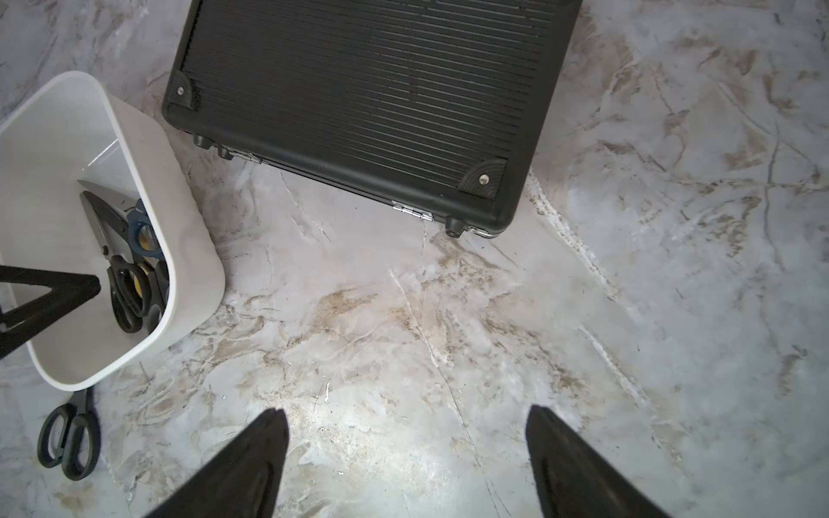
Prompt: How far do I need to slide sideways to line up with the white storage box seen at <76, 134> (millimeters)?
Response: left: 355 mm

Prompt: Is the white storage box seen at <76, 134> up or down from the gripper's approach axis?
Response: up

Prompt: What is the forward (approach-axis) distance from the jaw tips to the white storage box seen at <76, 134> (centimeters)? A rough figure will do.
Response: 26 cm

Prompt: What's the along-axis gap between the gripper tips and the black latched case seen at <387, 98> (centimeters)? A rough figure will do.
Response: 16 cm

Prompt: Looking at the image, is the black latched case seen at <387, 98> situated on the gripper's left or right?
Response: left

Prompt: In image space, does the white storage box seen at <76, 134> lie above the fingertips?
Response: yes

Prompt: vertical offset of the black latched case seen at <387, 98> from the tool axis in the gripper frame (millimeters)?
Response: up: 90 mm

